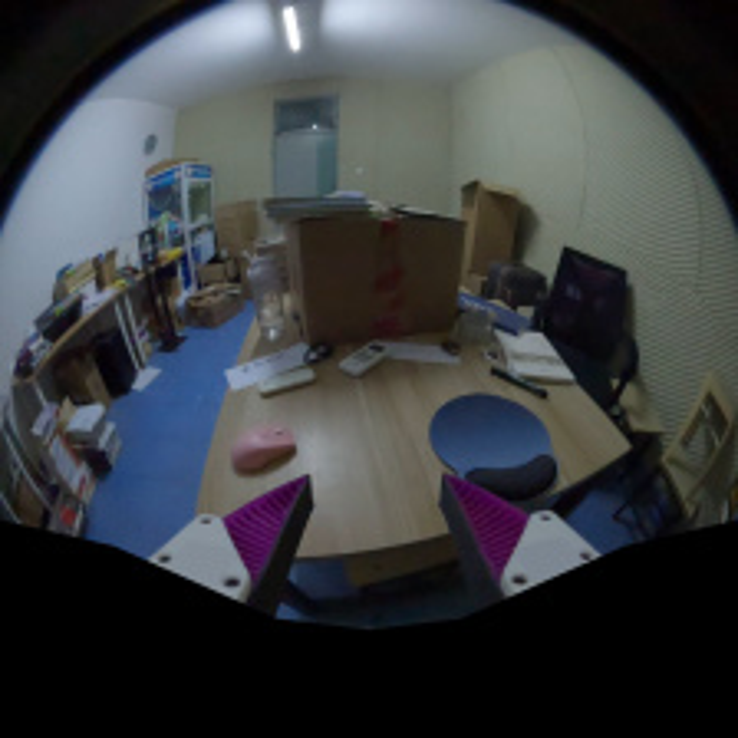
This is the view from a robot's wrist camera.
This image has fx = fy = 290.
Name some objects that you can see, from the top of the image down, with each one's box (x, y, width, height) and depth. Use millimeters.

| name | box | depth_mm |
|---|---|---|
| cardboard box | [461, 181, 60, 96] | 1942 |
| cardboard box | [214, 201, 46, 56] | 2757 |
| cardboard box | [287, 217, 178, 129] | 639 |
| black office chair | [530, 247, 109, 168] | 1244 |
| clear plastic bottle | [247, 254, 36, 85] | 670 |
| cardboard box | [198, 257, 43, 30] | 2836 |
| cardboard box | [188, 283, 56, 43] | 2403 |
| open notebook | [494, 329, 83, 53] | 647 |
| white remote control | [339, 343, 50, 33] | 653 |
| white paper sheet | [224, 343, 86, 49] | 641 |
| white paper sheet | [382, 343, 79, 23] | 699 |
| white remote control | [257, 366, 59, 29] | 567 |
| white paper sheet | [132, 366, 29, 26] | 1835 |
| blue mouse pad | [428, 392, 126, 86] | 467 |
| pink computer mouse | [231, 425, 66, 49] | 416 |

